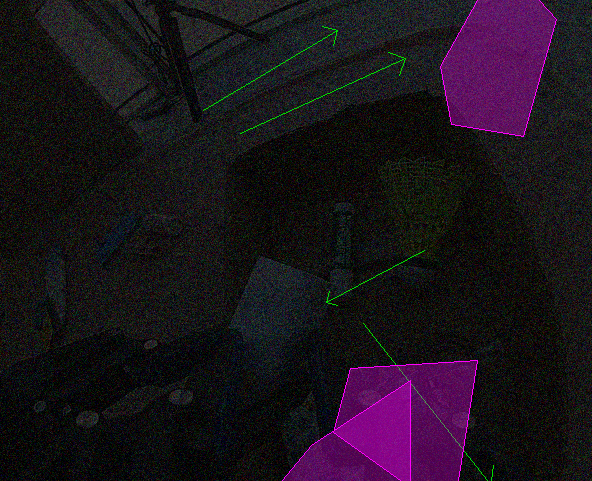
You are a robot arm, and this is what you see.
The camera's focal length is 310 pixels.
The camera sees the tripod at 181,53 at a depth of 35.2 cm.
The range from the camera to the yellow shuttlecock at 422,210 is 17.7 cm.
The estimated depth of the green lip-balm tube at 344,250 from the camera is 21.2 cm.
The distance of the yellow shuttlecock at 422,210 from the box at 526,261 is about 7.0 cm.
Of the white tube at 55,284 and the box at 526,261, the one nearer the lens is the box.
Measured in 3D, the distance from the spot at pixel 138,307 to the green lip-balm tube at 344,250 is 22.4 cm.
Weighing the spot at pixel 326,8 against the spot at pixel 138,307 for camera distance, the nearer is the spot at pixel 138,307.
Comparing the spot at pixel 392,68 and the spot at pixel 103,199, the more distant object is the spot at pixel 103,199.
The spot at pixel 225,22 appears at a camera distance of 38.2 cm.
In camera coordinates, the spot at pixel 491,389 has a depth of 15.0 cm.
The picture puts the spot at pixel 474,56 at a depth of 27.2 cm.
